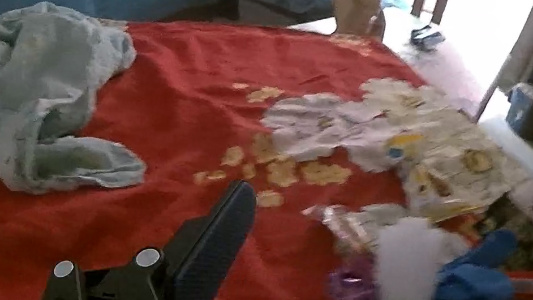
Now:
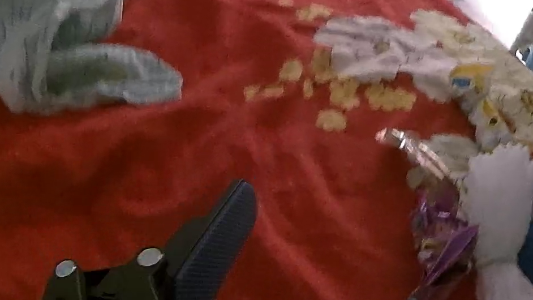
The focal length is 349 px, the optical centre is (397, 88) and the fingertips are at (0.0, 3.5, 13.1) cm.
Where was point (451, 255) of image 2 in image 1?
out of view
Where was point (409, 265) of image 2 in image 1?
out of view
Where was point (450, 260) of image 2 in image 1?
out of view
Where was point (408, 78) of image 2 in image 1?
[344, 154]
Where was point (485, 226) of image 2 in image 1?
[388, 291]
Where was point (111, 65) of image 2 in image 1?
[86, 155]
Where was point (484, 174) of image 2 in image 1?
[389, 246]
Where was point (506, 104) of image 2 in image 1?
[445, 167]
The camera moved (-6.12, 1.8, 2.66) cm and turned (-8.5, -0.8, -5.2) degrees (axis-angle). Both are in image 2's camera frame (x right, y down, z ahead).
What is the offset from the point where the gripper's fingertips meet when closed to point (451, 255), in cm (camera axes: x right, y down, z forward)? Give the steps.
In image 1: out of view, so can't triangulate
Estimated depth ≈ 15.7 cm
Right of the camera ≈ 2.7 cm
Down from the camera ≈ 8.3 cm
From the fingertips = (right, down, depth) − fingertips = (2.7, 8.3, 15.7) − (0.0, 3.5, 13.1) = (2.7, 4.8, 2.6) cm
Between the fingers? no
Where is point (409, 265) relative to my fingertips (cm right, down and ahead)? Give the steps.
In image 1: out of view, so can't triangulate
Estimated depth ≈ 17.4 cm
Right of the camera ≈ 0.7 cm
Down from the camera ≈ 9.7 cm
From the fingertips = (right, down, depth) − fingertips = (0.7, 9.7, 17.4) − (0.0, 3.5, 13.1) = (0.7, 6.2, 4.3) cm
Between the fingers? no
